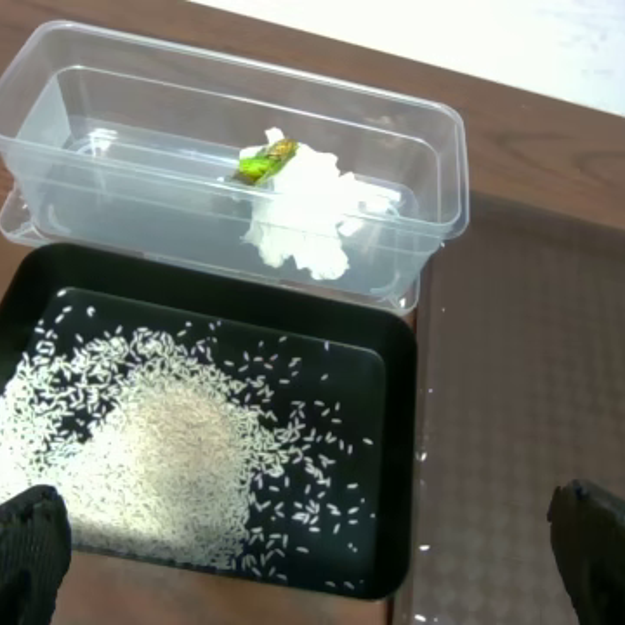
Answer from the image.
Input: How far left or right of the fingertips is the black tray at 146,294 in inches?
Output: left 4.5
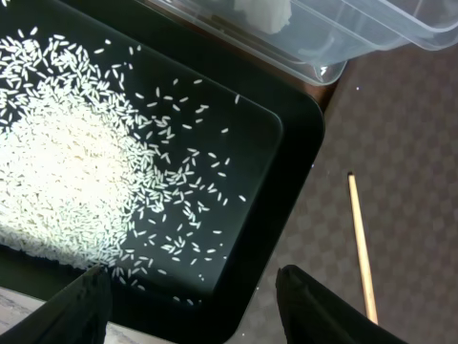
Input: How far left or right of the fingertips is the black tray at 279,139 in inches?
Output: right 2.7
